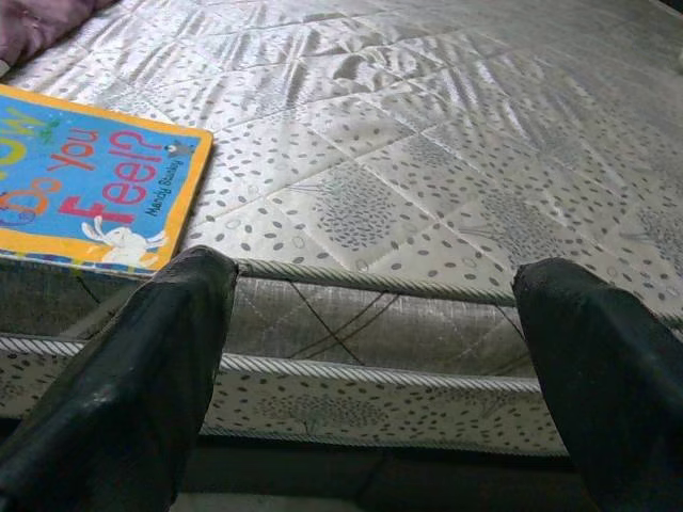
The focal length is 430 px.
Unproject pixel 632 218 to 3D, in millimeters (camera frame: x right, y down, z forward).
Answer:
(280, -33, 421)

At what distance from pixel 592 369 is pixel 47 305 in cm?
31.0

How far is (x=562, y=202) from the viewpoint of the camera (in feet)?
1.374

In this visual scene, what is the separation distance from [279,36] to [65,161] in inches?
14.45

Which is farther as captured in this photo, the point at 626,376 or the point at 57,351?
the point at 57,351

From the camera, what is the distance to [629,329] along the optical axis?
6.6cm

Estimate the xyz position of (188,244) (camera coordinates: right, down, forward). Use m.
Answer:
(-0.104, -0.005, 0.297)

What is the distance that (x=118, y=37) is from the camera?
0.500 meters

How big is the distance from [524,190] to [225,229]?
0.933 feet

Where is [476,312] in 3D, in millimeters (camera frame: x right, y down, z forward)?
(96, 43, 310)

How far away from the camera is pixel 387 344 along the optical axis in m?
0.308

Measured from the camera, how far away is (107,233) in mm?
279

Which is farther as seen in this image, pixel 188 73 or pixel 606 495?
pixel 188 73

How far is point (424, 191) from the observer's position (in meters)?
0.390

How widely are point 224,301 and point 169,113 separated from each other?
0.374 metres

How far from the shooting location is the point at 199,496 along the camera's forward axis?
0.555 metres

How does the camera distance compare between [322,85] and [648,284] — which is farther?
[322,85]

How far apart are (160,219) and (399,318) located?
0.582 feet

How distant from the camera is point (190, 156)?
356 mm

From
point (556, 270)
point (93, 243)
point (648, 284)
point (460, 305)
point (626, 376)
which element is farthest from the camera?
point (648, 284)

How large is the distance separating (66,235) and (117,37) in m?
0.340

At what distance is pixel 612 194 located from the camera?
0.445 m

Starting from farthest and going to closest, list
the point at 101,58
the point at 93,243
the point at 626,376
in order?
the point at 101,58 > the point at 93,243 > the point at 626,376
